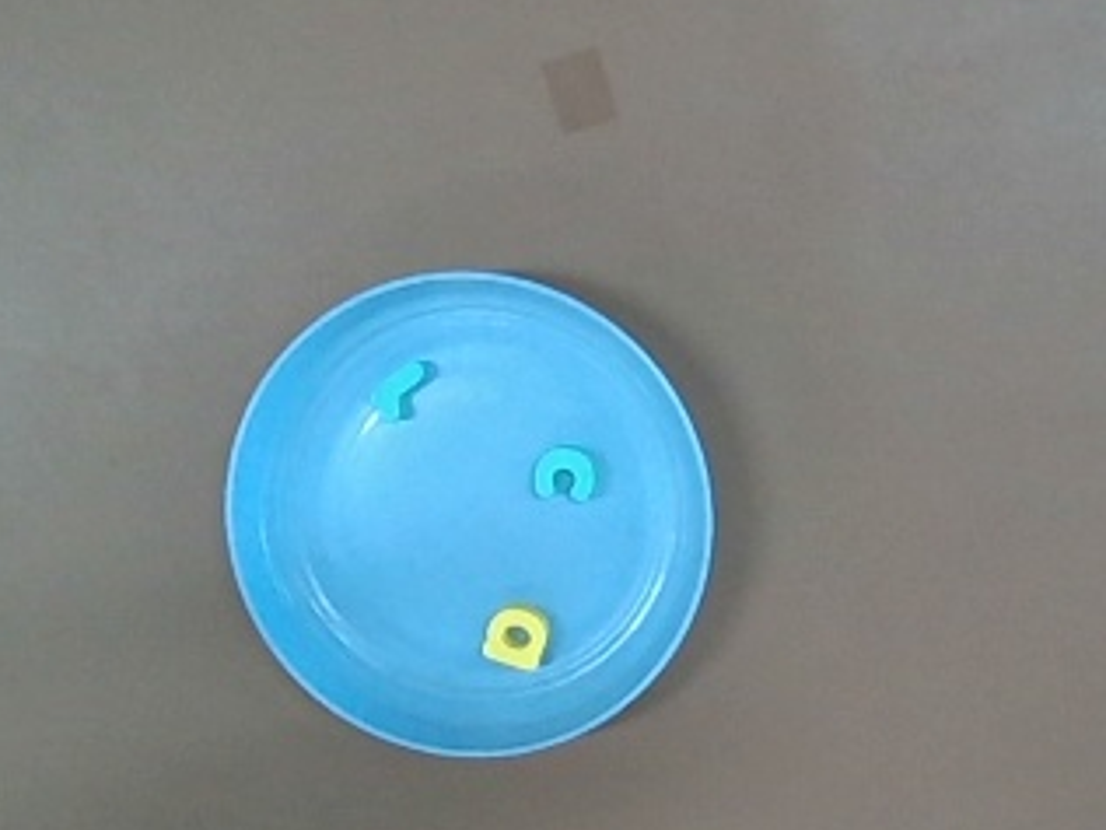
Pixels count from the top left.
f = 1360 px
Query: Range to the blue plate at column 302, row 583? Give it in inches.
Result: 22.2 inches
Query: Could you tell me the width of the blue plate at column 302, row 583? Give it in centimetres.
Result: 19.8 centimetres
